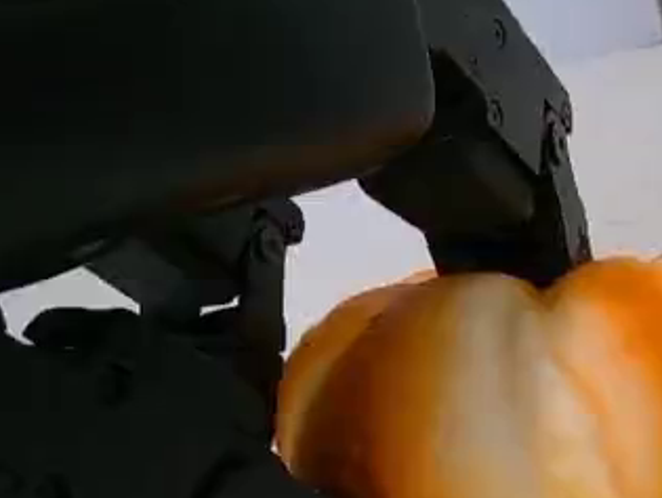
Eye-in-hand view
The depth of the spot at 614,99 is 41.2 centimetres.
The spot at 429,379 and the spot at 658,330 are 3.8 centimetres apart.
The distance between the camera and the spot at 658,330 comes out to 12.6 centimetres.
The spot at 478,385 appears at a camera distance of 12.1 centimetres.
